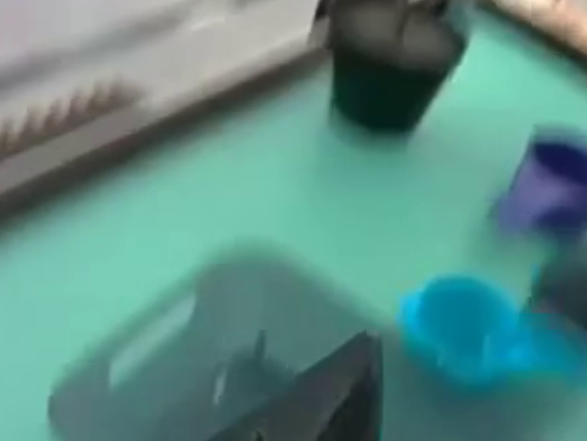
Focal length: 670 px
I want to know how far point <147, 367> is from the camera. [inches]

14.0 inches.

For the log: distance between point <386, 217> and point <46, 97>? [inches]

Close to 64.0 inches.

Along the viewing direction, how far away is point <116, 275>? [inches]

About 17.4 inches from the camera.

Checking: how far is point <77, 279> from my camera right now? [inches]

It's roughly 17.2 inches from the lens.

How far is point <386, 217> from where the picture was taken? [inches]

It's roughly 20.2 inches from the lens.

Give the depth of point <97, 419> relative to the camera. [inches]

The depth is 13.0 inches.

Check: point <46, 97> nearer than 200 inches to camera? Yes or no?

yes

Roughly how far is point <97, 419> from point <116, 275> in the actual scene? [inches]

Roughly 5.0 inches in a straight line.

